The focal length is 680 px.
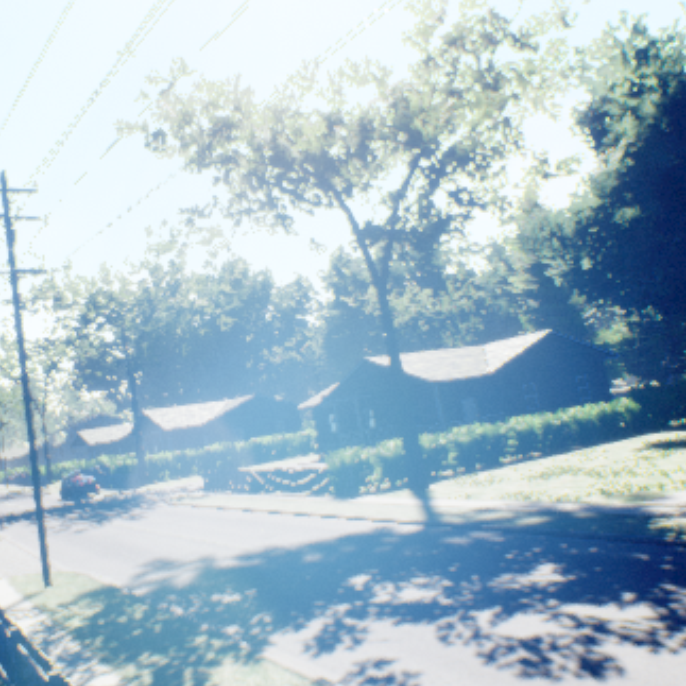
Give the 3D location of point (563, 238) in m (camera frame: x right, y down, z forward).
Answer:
(13.00, -6.40, 45.22)

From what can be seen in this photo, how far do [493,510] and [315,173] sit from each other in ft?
62.0

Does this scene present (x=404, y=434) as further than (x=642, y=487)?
Yes

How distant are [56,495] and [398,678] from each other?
55405mm

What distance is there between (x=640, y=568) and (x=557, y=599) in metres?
2.33

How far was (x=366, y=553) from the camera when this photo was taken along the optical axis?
57.8ft

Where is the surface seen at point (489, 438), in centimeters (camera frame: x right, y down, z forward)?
(669, 465, 3515)

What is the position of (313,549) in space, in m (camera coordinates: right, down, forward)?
(-0.96, 5.66, 18.93)

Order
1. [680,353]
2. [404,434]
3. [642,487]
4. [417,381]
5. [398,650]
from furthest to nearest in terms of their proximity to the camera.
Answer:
[680,353]
[417,381]
[404,434]
[642,487]
[398,650]

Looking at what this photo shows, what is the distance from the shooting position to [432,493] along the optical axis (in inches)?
1069

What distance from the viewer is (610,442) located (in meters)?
37.9

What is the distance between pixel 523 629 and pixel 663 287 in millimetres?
38928

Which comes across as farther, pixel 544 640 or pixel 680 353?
pixel 680 353

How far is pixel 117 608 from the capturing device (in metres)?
14.2

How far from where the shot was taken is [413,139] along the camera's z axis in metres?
29.7

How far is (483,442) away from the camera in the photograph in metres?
34.9

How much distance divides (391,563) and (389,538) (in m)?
3.13

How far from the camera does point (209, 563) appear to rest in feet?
60.8

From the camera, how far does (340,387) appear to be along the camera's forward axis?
47.9 metres

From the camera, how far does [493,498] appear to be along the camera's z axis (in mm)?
24207

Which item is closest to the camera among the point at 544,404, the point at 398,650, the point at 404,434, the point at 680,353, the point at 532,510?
the point at 398,650

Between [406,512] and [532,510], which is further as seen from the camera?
[406,512]

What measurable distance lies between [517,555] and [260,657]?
7.20 m
